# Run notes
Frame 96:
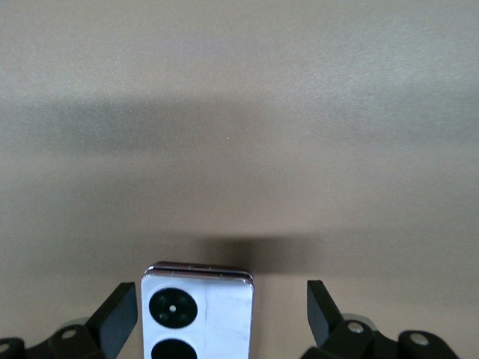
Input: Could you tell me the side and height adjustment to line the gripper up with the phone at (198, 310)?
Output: Left: 1.6 cm / down: 2.6 cm.
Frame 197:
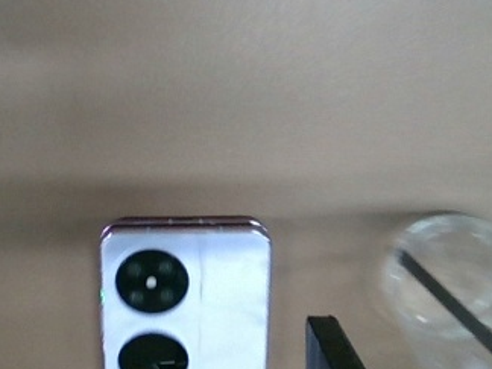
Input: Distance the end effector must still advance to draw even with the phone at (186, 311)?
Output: Approximately 8.9 cm.
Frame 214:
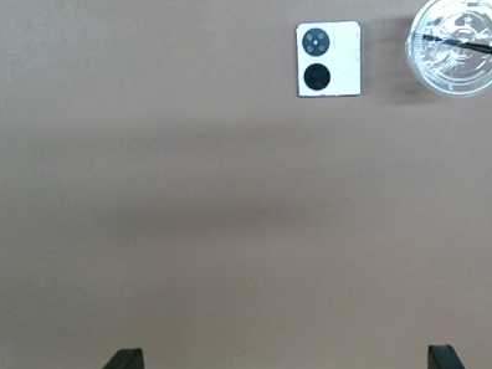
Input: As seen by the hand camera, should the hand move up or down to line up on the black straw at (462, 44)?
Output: Up.
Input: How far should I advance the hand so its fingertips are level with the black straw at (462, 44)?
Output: Approximately 28.5 cm.
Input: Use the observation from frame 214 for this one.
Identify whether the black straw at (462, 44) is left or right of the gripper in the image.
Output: Right.
